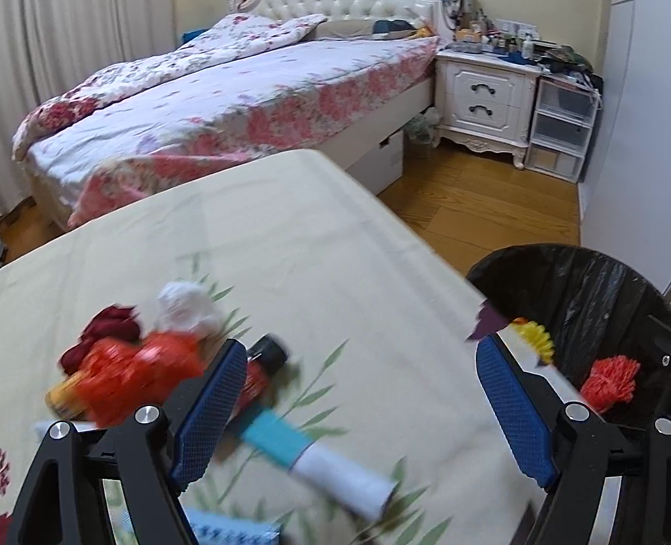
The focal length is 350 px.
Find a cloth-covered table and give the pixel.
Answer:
(256, 235)

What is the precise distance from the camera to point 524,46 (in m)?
1.285

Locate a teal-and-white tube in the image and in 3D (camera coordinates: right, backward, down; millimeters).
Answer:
(316,465), at (-10, -137, 86)

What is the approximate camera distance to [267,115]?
0.739 m

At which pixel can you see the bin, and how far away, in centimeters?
(580,291), 32.1 centimeters

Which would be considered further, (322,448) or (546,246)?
(546,246)

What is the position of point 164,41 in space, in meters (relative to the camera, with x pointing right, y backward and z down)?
(-1.579, -2.268, -2.006)

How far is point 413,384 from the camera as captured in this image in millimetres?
174

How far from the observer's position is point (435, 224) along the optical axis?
4.199ft

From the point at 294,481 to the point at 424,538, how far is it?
0.217 feet

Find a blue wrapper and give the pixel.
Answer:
(233,537)

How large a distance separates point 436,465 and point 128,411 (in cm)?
15.4

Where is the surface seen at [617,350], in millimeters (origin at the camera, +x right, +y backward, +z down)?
(315, -285, 94)

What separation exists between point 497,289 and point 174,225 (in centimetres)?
34.3

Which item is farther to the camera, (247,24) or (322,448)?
(247,24)

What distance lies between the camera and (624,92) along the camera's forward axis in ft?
2.496

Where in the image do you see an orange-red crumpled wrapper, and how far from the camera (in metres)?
[131,370], 0.152 metres

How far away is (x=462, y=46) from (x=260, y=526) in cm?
196.5

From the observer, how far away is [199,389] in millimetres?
84

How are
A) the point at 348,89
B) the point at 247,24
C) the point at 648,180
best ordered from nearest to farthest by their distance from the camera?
the point at 648,180, the point at 348,89, the point at 247,24

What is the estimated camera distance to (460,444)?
0.146 m

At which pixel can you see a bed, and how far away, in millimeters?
(243,100), 700 millimeters

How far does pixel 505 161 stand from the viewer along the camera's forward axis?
1634mm
